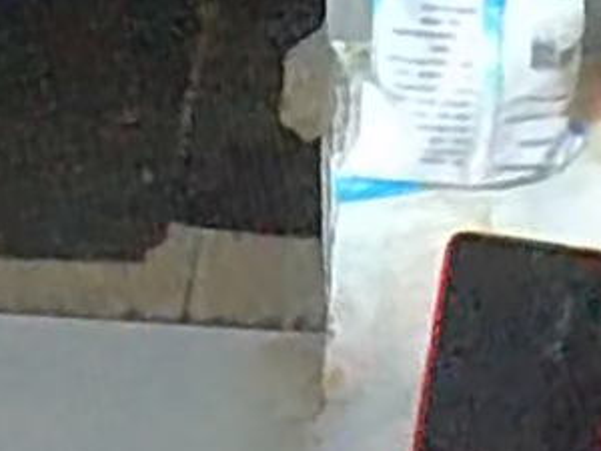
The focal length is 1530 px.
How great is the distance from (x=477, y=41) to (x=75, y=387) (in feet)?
3.056

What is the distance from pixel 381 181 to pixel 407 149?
1.03 inches

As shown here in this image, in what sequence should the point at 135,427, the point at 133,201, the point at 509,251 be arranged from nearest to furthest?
1. the point at 509,251
2. the point at 135,427
3. the point at 133,201

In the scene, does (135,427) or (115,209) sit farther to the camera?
(115,209)

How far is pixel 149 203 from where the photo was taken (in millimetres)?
1683

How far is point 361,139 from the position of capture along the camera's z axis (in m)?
0.674

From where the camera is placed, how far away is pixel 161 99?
1.736 metres

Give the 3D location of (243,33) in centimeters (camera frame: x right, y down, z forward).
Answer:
(-6.5, -22.0, 175.8)

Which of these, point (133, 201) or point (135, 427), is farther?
point (133, 201)

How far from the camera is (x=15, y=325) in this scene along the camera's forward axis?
1.495m

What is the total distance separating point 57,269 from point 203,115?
25.1cm

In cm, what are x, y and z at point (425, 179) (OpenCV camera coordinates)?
(5.4, -2.0, 65.8)

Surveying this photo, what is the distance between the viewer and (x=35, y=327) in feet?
4.908

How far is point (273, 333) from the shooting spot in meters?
1.487

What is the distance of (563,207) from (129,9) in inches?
45.98

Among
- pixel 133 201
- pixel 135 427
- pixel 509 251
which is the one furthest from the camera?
pixel 133 201

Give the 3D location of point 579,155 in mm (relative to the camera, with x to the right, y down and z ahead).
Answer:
(125, -31, 675)

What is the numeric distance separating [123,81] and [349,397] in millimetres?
1165

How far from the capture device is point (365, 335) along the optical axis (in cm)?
62.6

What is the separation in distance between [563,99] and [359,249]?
110 millimetres

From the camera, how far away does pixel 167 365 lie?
148.8 centimetres

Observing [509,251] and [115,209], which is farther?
[115,209]

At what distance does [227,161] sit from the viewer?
5.450 ft
